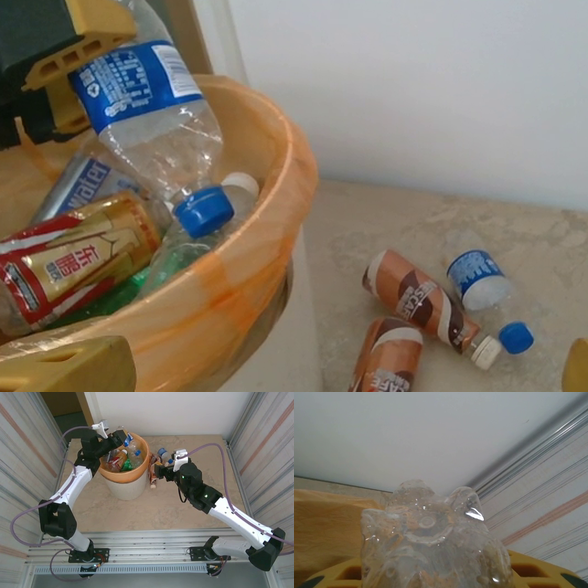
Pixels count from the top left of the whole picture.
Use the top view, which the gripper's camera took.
will need to grip the small blue-labelled bottle at <479, 276>, how wide is it around 0.057m
